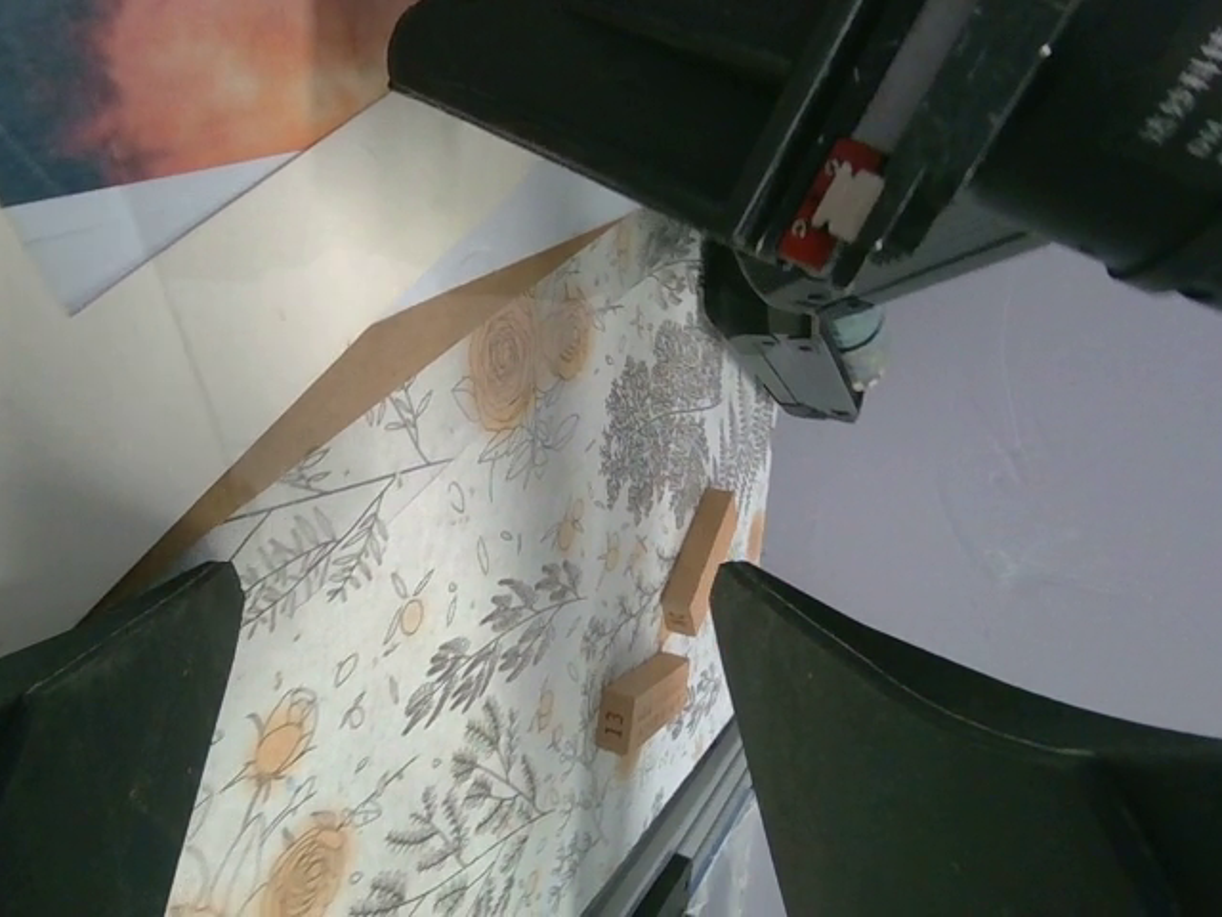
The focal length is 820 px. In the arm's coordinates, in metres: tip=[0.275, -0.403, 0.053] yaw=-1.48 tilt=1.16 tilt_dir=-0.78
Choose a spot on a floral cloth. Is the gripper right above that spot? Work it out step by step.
Floral cloth: pixel (453, 554)
Going straight down, the gripper lands at: (301, 533)
Gap right in the picture ≈ 0.056 m
Gap up in the picture ≈ -0.022 m
Picture right, in the arm's axes = (cos(yaw), sin(yaw)) = (cos(-1.48), sin(-1.48)) = (0.091, -0.996)
Picture up, in the arm's axes = (-sin(yaw), cos(yaw)) = (0.996, 0.091)
Move = gap right × picture right + gap up × picture up = 0.056 × (0.091, -0.996) + (-0.022) × (0.996, 0.091) = (-0.017, -0.058) m
New position = tip + move = (0.275, -0.403) + (-0.017, -0.058) = (0.258, -0.461) m
Distance to move = √((-0.017)² + (-0.058)²) = 0.060 m
Lined up (within 0.02 m)? 0.060 ≥ 0.02, so no
